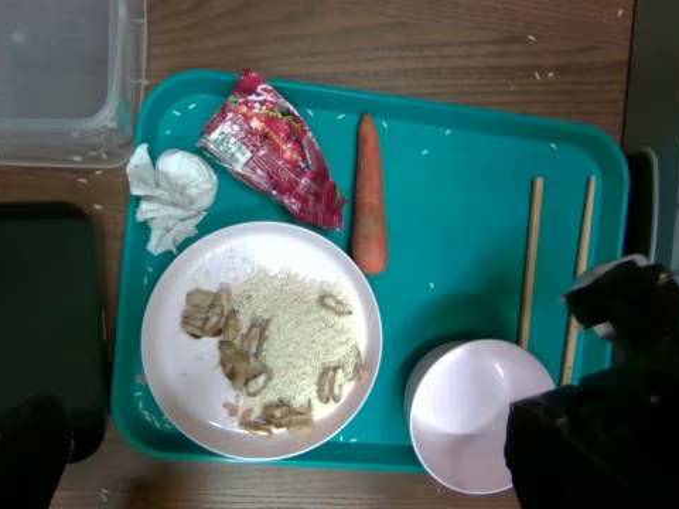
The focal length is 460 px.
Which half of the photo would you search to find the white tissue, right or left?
Left.
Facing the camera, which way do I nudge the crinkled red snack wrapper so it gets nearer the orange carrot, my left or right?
Left.
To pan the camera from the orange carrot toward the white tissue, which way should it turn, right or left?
Left.
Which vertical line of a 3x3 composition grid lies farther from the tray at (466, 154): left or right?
Left.
